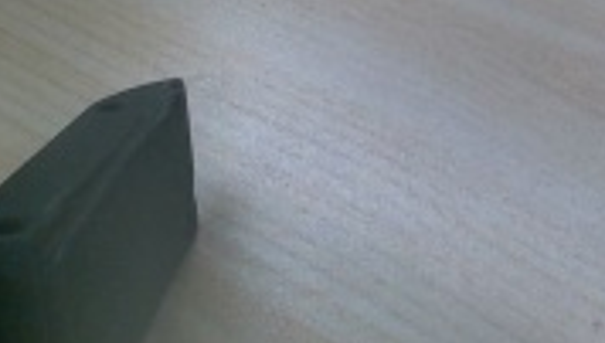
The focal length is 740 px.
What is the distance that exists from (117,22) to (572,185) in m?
0.076

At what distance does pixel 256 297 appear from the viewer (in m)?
0.103

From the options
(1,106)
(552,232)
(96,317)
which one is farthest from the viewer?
(1,106)

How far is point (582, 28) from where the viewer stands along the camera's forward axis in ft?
0.364

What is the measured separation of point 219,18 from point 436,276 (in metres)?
0.054

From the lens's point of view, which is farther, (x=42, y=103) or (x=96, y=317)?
(x=42, y=103)

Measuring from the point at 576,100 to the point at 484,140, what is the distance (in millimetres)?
16

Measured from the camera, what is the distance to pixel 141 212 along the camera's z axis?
0.079 meters

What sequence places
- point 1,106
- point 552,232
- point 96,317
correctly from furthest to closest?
1. point 1,106
2. point 552,232
3. point 96,317

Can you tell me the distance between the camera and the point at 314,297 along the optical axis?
0.335 ft

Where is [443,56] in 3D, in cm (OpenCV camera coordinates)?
(2.2, -1.8, 11.3)

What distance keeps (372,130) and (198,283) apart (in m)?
0.032

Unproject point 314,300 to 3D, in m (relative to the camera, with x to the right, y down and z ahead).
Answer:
(0.002, 0.017, 0.102)

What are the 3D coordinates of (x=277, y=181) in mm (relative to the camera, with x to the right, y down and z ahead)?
(-3, 1, 109)

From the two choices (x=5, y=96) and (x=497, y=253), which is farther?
(x=5, y=96)

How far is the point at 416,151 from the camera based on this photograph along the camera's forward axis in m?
0.108

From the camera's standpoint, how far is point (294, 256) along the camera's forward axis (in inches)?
4.12

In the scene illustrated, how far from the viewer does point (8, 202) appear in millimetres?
68

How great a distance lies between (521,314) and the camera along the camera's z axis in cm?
9.7

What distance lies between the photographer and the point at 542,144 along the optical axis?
105 mm
